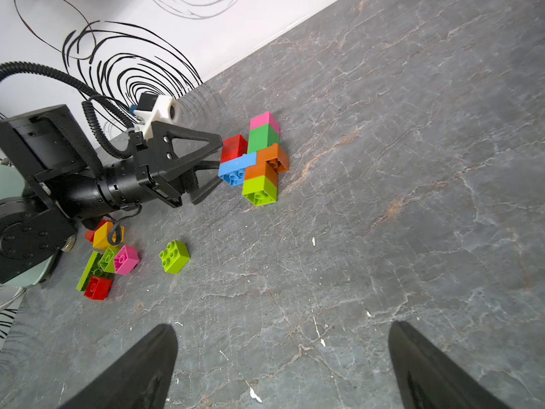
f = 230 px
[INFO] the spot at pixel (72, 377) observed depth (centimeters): 37.8
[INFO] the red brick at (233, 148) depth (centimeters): 32.9
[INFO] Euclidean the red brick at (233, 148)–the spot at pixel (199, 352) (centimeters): 24.5
